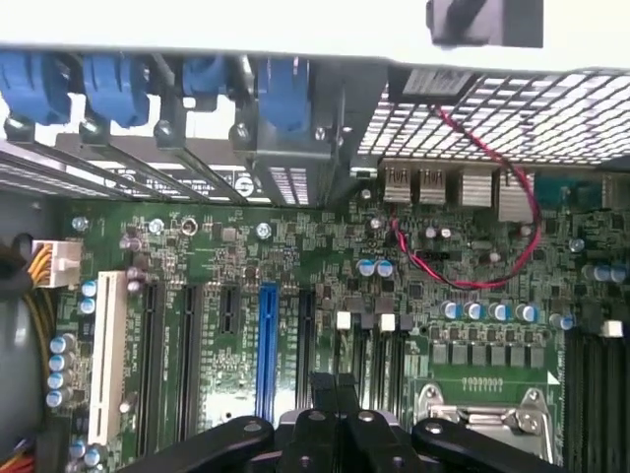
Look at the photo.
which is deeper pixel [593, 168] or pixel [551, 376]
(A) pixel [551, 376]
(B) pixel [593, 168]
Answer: A
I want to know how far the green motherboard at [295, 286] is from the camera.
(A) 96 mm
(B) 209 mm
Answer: B
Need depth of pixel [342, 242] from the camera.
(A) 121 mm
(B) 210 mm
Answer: B
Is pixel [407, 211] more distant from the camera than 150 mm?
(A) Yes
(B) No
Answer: A
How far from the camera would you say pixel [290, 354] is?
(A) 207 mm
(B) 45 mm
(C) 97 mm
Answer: A
